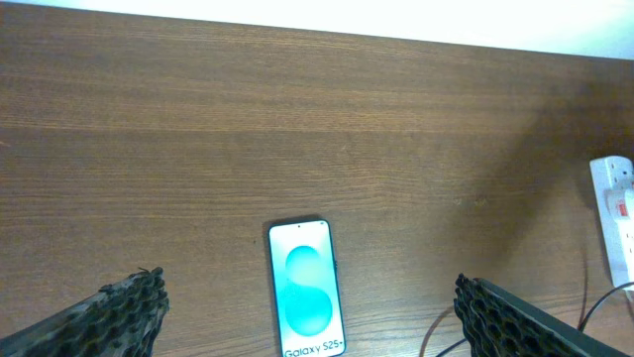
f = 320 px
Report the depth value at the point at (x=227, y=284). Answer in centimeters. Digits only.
36.4
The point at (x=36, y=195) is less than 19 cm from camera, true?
No.
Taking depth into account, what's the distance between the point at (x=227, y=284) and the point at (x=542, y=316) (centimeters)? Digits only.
34.5
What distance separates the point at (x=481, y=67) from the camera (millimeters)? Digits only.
513
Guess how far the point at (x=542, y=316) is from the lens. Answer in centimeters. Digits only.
6.7
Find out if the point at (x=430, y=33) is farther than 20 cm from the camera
Yes.
